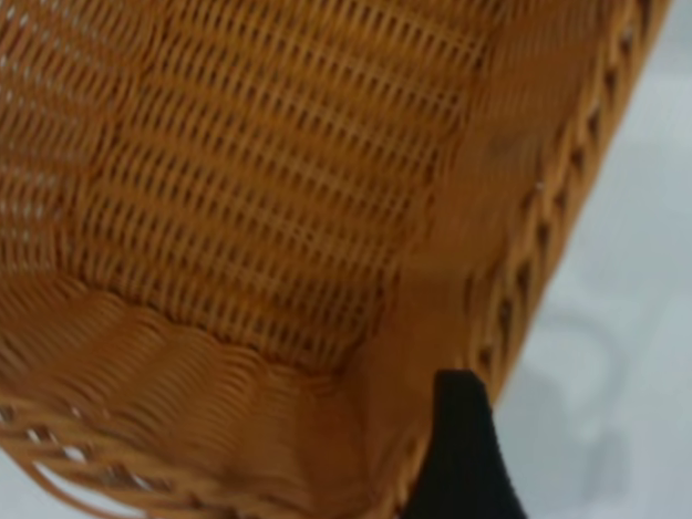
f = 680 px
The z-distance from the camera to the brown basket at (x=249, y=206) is 27.3 cm.
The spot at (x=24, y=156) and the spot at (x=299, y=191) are 10.0 cm apart.
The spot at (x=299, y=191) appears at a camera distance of 27.4 cm.
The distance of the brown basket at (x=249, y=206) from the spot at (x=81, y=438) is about 12.1 cm.
